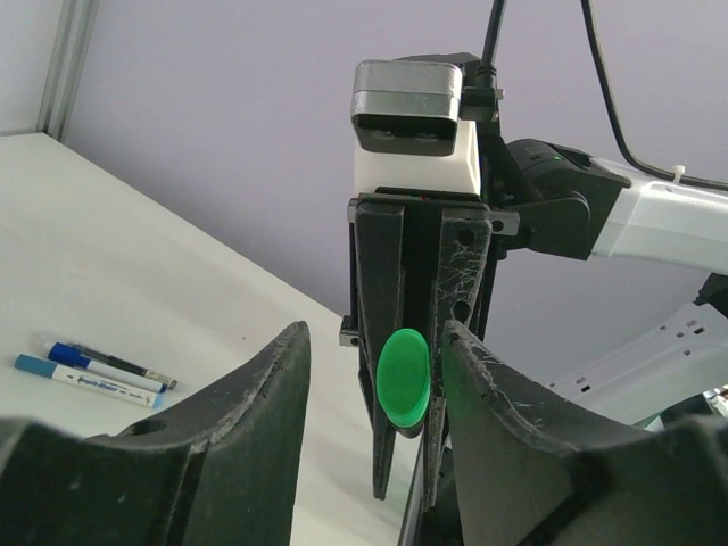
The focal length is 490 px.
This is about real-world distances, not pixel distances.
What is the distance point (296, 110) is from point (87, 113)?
0.352 m

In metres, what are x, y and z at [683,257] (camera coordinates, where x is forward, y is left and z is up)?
(0.327, -0.220, 0.011)

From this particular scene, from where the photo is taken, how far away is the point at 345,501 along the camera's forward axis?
0.472m

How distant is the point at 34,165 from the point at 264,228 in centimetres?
31.9

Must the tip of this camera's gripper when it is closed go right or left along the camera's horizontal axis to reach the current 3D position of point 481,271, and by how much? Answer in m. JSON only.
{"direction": "right", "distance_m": 0.047}

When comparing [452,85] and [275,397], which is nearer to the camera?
[275,397]

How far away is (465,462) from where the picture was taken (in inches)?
4.18

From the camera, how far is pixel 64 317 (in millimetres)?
491

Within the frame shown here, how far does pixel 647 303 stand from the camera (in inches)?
27.05

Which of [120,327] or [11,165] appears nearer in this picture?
[120,327]

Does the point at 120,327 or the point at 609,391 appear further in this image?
the point at 120,327

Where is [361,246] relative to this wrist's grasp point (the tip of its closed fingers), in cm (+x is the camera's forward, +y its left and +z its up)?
(6.5, 0.5, 3.0)

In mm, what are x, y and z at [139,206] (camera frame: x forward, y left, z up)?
(721, 326, 97)

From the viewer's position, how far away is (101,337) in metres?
0.493

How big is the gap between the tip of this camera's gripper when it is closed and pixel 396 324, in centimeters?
6.5

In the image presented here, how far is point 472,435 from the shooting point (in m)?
0.098

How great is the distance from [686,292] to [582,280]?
0.462 ft

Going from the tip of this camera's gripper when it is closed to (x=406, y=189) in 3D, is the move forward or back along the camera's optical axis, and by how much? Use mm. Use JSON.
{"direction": "forward", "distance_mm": 74}

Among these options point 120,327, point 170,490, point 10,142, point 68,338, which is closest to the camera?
point 170,490

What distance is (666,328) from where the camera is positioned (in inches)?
16.49

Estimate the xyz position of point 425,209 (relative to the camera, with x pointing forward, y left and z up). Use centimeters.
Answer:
(21.6, -2.8, 2.8)

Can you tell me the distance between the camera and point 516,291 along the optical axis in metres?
0.726

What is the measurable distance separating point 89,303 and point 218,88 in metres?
0.375

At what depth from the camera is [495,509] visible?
0.264ft

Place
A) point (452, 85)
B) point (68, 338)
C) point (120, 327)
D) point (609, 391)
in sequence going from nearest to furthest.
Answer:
point (452, 85) < point (609, 391) < point (68, 338) < point (120, 327)

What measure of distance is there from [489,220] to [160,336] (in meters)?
0.433

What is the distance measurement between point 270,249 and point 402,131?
62.2cm
